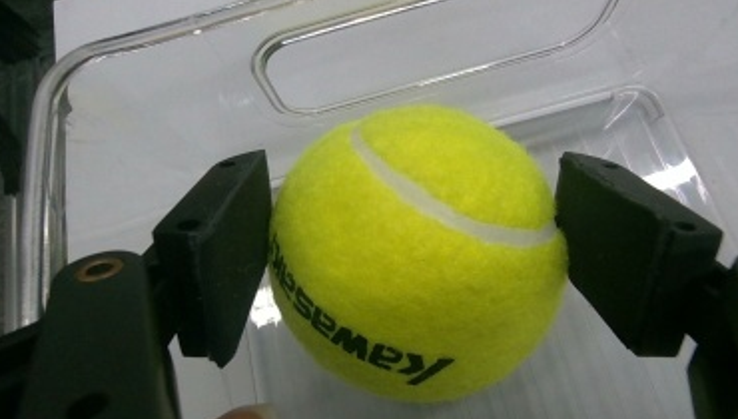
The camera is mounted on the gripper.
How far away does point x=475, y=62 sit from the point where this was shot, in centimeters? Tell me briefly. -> Roughly 15.6cm.
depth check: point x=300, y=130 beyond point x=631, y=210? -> yes
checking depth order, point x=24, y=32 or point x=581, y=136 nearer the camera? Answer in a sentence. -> Point x=581, y=136 is closer to the camera.
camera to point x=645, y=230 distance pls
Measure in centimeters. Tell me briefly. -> 7.7cm or so.
